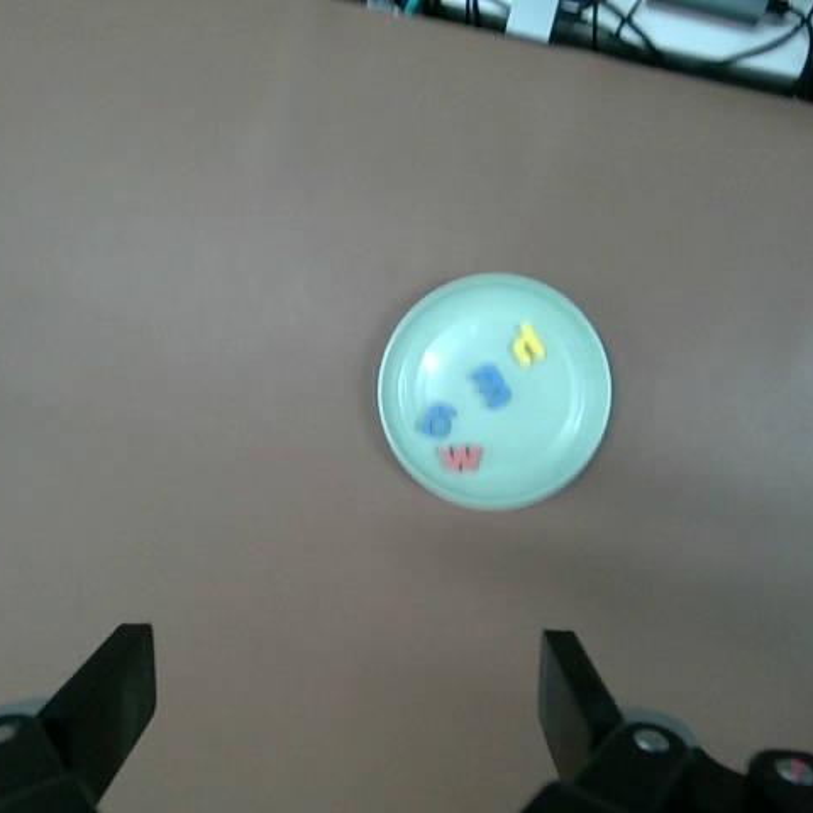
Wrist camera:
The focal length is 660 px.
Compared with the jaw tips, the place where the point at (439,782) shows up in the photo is lower.
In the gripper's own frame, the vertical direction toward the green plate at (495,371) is up.
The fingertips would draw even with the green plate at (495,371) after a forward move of 425 millimetres.
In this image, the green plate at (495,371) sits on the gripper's right.
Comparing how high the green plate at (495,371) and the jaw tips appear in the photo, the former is higher.
